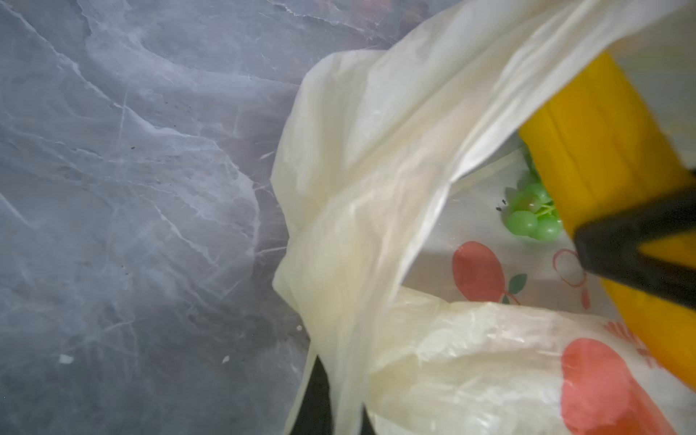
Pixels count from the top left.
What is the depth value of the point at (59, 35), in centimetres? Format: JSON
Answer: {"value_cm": 16.2}
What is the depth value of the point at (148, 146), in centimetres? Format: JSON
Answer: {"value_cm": 15.2}
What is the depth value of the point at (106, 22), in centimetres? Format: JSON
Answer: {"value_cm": 17.3}
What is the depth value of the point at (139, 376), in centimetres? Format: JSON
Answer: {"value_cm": 11.6}
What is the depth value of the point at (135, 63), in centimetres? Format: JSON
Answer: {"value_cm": 16.8}
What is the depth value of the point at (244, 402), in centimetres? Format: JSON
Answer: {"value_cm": 12.2}
